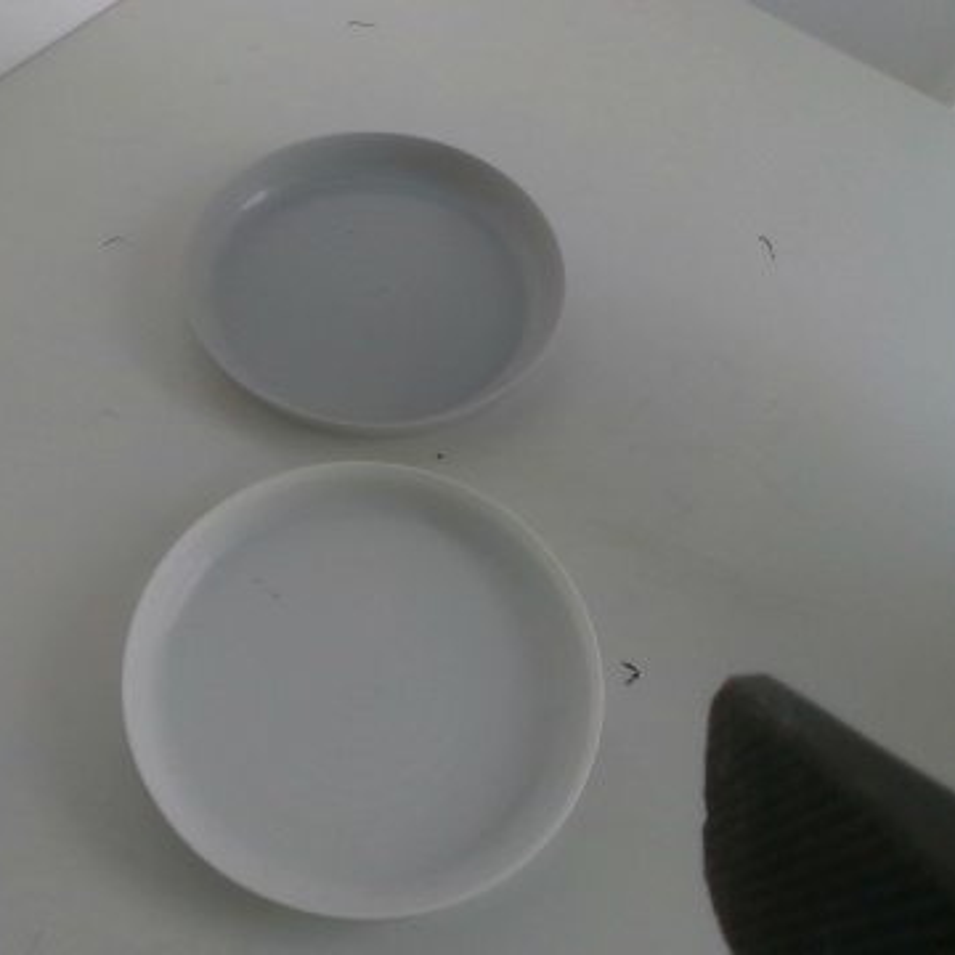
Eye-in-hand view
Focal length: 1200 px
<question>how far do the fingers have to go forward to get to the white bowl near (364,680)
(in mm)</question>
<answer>328 mm</answer>
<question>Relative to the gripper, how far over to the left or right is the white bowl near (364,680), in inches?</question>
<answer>0.7 in right</answer>
